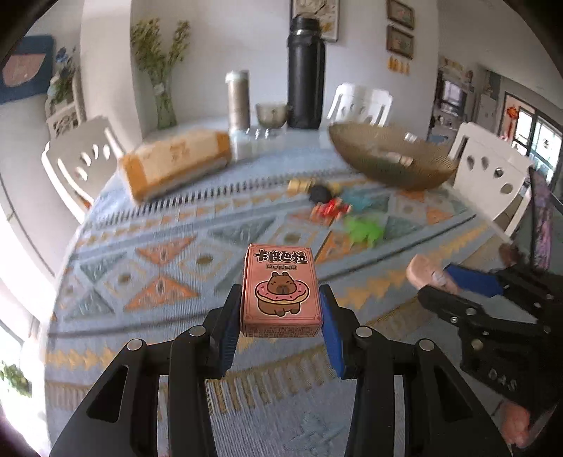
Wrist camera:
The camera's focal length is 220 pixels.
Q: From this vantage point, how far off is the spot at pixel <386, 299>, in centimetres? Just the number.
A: 18.3
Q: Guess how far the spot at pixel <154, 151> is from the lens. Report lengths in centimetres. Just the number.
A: 28.1
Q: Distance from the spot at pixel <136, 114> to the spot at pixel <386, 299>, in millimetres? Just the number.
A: 946
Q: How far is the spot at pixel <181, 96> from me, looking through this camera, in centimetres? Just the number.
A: 74.9
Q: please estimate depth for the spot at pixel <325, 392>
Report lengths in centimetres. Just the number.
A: 12.4
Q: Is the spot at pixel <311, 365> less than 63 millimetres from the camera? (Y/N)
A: N
